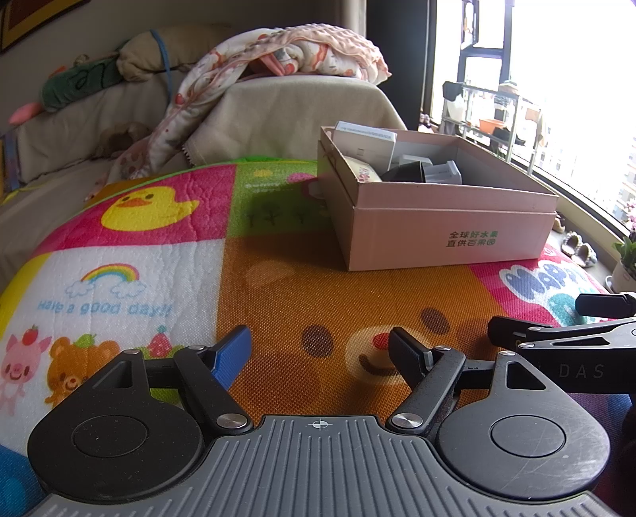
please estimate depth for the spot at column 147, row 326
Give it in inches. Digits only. 6.4
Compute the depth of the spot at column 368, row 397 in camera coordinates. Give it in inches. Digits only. 5.3
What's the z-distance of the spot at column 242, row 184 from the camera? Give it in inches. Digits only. 13.7
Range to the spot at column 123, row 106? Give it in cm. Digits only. 79.6
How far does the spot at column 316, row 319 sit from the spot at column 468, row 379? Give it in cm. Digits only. 10.6
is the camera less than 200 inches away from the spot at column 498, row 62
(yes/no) Yes.
